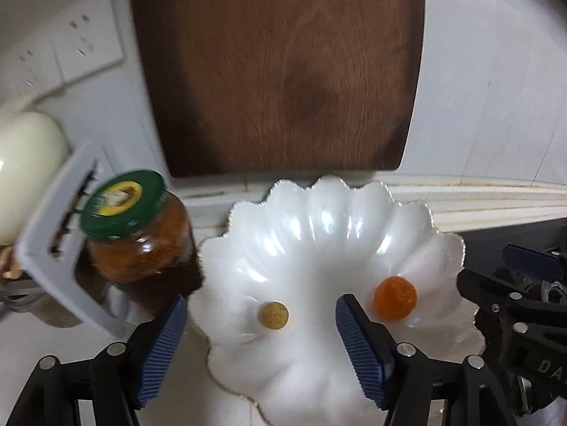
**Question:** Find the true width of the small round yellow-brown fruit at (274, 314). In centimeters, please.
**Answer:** Probably around 2.6 centimeters.

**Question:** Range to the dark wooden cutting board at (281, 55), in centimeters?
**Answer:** Looks like 19.1 centimeters.

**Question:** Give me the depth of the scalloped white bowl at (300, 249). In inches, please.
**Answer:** Close to 12.1 inches.

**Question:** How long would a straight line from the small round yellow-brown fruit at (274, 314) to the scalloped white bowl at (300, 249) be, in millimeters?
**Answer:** I get 96 millimeters.

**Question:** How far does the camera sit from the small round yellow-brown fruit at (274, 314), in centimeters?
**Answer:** I'd say 23.9 centimeters.

